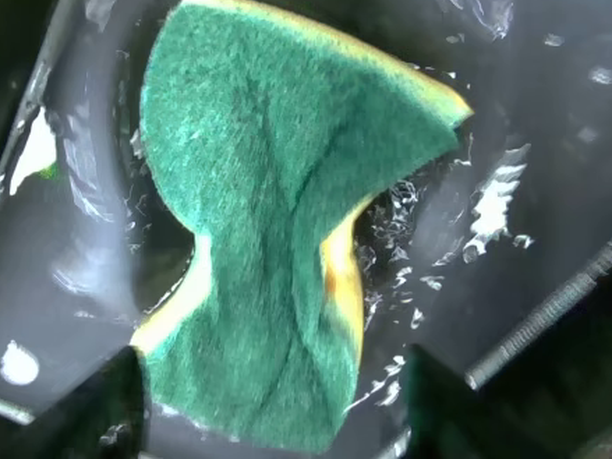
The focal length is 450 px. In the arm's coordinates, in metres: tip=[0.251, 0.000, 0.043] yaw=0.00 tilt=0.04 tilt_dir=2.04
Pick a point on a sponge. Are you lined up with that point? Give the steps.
Sponge: pixel (292, 119)
Going straight down, the gripper lands at: (273, 305)
Offset right in the image: about 0.004 m
Offset up in the image: about 0.048 m
Image right, in the arm's axes = (cos(yaw), sin(yaw)) = (cos(0.00), sin(0.00)) = (1.000, 0.000)
Image up, in the arm's axes = (-sin(yaw), cos(yaw)) = (0.000, 1.000)
Move = offset right * image right + offset up * image up = 0.004 * (1.000, 0.000) + 0.048 * (0.000, 1.000) = (0.004, 0.048) m
Target = tip + move = (0.251, 0.000) + (0.004, 0.048) = (0.255, 0.048) m
Distance to move = sqrt(0.004^2 + 0.048^2) = 0.048 m
Lined up (within 0.02 m)? 0.048 >= 0.02, so no
